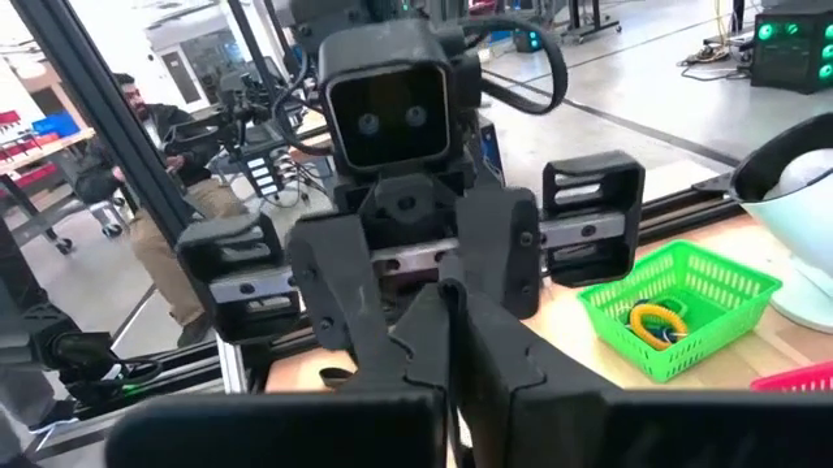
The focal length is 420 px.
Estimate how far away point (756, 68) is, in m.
2.977
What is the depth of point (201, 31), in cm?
347.6
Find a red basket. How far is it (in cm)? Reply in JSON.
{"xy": [808, 378], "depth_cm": 31.8}
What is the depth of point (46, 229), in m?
4.291
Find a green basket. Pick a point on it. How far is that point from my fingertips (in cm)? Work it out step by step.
Where the fingertips would meet: at (455, 304), depth ~ 10.9 cm
Green basket: at (721, 291), depth ~ 45.0 cm
Ahead = object depth - fingertip depth = 45.0 - 10.9 = 34.1 cm
Right of the fingertips ~ 32.0 cm
Down from the fingertips ~ 4.6 cm
Total distance = sqrt(ahead**2 + right**2 + down**2) = sqrt(34.1**2 + 32.0**2 + 4.6**2) = 47.0 cm
